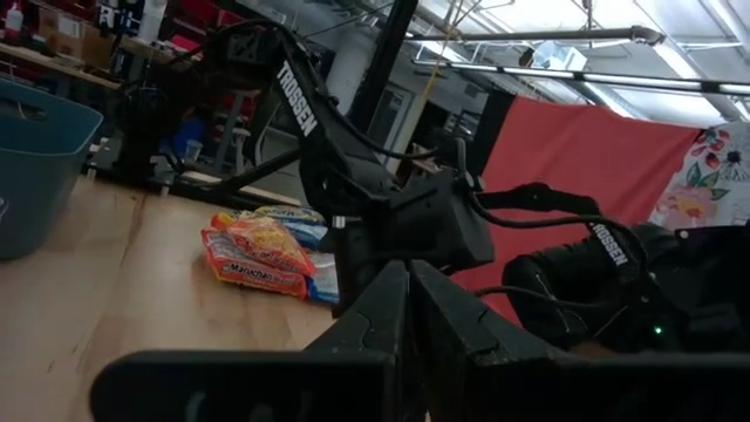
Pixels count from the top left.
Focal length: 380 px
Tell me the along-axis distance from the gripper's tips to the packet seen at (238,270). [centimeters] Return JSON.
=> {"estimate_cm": 31.5}
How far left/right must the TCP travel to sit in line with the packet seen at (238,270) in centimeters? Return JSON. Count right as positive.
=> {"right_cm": -18.1}
